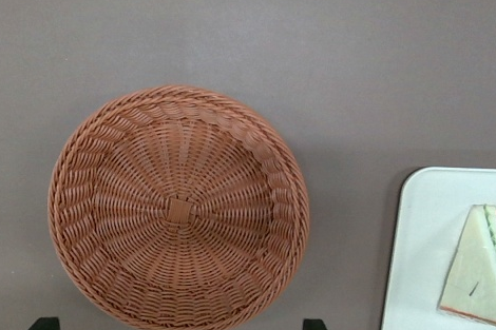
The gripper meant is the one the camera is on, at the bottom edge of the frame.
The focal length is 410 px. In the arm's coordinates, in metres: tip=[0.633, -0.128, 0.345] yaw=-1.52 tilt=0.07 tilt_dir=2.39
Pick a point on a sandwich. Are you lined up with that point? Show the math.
Sandwich: at (492, 273)
Where the gripper would land: (216, 179)
Gap right in the picture ≈ 0.303 m
Gap up in the picture ≈ -0.095 m
Picture right, in the arm's axes = (cos(yaw), sin(yaw)) = (cos(-1.52), sin(-1.52)) = (0.051, -0.999)
Picture up, in the arm's axes = (-sin(yaw), cos(yaw)) = (0.999, 0.051)
Move = gap right * picture right + gap up * picture up = 0.303 * (0.051, -0.999) + (-0.095) * (0.999, 0.051) = (-0.079, -0.308) m
Goal = tip + move = (0.633, -0.128) + (-0.079, -0.308) = (0.554, -0.436) m
Length of the move = sqrt((-0.079)^2 + (-0.308)^2) = 0.318 m
Lined up (within 0.02 m)? 0.318 >= 0.02, so no
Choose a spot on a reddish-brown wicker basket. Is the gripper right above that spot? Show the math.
Reddish-brown wicker basket: at (178, 209)
Where the gripper would land: (216, 179)
Gap right in the picture ≈ -0.046 m
Gap up in the picture ≈ -0.036 m
Picture right, in the arm's axes = (cos(yaw), sin(yaw)) = (cos(-1.52), sin(-1.52)) = (0.051, -0.999)
Picture up, in the arm's axes = (-sin(yaw), cos(yaw)) = (0.999, 0.051)
Move = gap right * picture right + gap up * picture up = -0.046 * (0.051, -0.999) + (-0.036) * (0.999, 0.051) = (-0.038, 0.044) m
Goal = tip + move = (0.633, -0.128) + (-0.038, 0.044) = (0.595, -0.084) m
Length of the move = sqrt((-0.038)^2 + 0.044^2) = 0.058 m
Lined up (within 0.02 m)? 0.058 >= 0.02, so no
